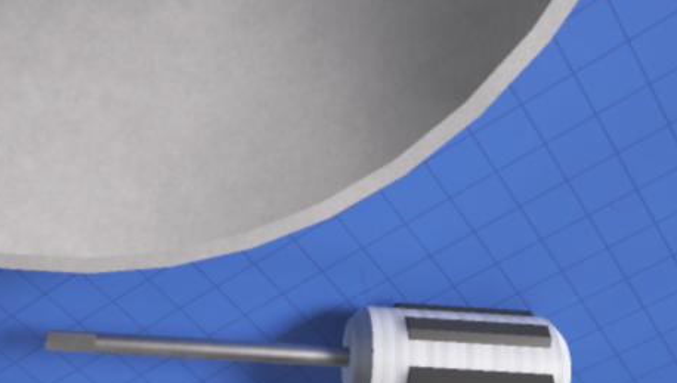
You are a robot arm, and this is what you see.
Q: please estimate depth for the screwdriver at [401, 361]
A: approx. 15.1 centimetres
Q: what depth is the point at [139, 212] at
A: approx. 12.0 centimetres
Q: Between the point at [139, 212] and the screwdriver at [401, 361], how far is it?
A: approx. 6.1 centimetres
